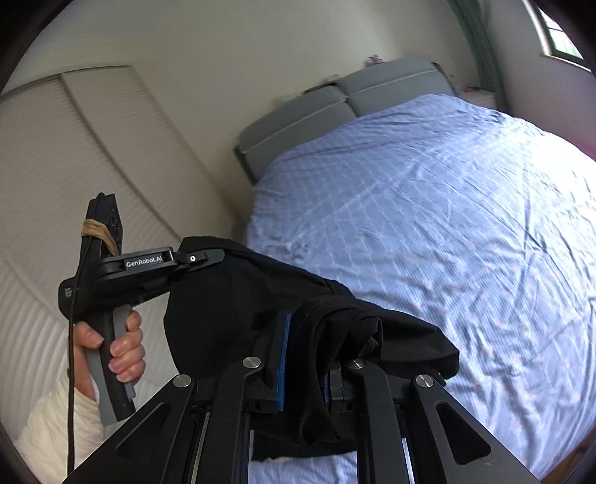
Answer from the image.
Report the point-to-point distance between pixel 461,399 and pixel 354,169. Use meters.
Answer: 0.980 metres.
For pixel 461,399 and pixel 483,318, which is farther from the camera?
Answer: Pixel 483,318.
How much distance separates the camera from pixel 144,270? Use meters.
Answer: 0.164 metres.
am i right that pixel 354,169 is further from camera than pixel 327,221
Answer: Yep.
